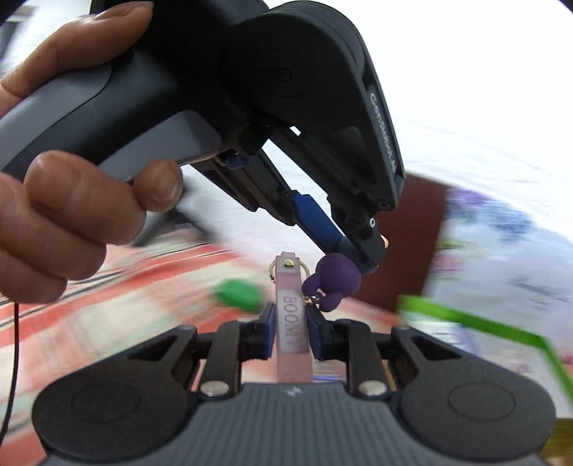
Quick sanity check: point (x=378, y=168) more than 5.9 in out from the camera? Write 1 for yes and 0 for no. 0
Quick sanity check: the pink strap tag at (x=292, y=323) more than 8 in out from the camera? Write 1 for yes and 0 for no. 0
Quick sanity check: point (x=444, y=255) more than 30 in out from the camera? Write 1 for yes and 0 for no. 0
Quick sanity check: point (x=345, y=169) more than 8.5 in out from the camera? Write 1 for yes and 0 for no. 0
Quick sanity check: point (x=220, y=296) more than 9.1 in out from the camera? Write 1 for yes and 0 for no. 1
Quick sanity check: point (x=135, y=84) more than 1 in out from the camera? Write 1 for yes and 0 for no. 1
